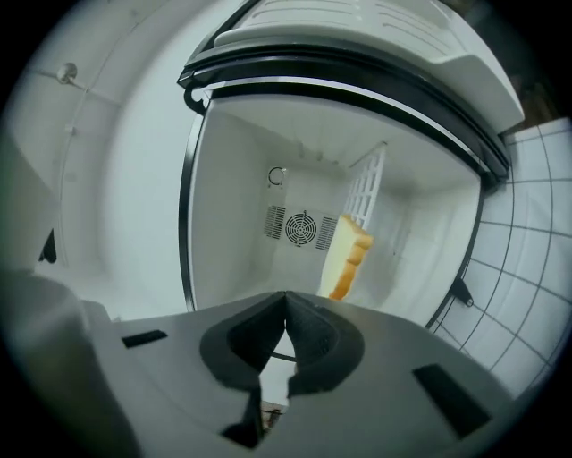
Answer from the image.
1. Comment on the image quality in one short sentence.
The image is slightly soft, with strong fisheye distortion and dark corners.
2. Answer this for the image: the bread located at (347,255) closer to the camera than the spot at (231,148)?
yep
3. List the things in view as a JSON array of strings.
["gripper", "slice of bread", "white slotted rack", "open white compartment", "round vent grille", "open door with black seal", "white tiles"]
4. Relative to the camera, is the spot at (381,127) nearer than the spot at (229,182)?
yep
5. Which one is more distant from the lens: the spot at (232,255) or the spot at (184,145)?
spot at (184,145)
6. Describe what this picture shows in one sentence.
A wide-angle view from a gripper looks into an open, white-lined compartment resembling a small fridge, with a piece of bread and a white slotted rack inside.
